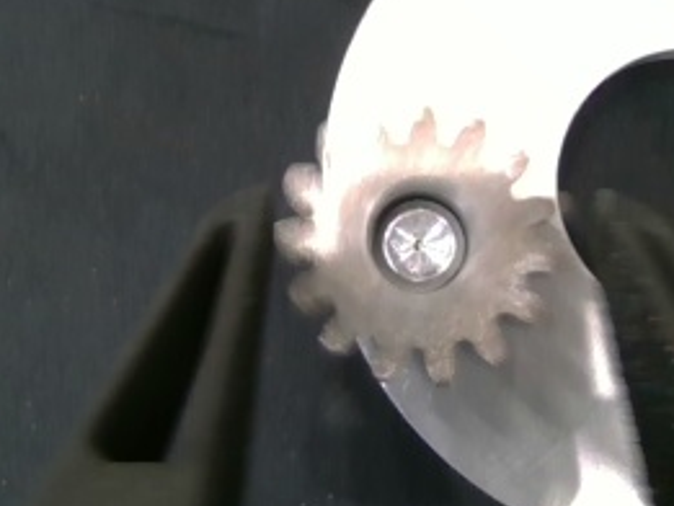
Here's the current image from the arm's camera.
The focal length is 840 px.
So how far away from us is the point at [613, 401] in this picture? 15.6cm
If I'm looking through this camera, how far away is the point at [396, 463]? 16.4cm
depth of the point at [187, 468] 7.7cm
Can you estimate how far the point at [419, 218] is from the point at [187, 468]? 6.0cm
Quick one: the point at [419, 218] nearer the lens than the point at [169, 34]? yes
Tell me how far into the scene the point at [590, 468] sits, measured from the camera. 15.7cm
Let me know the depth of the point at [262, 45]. 16.7cm
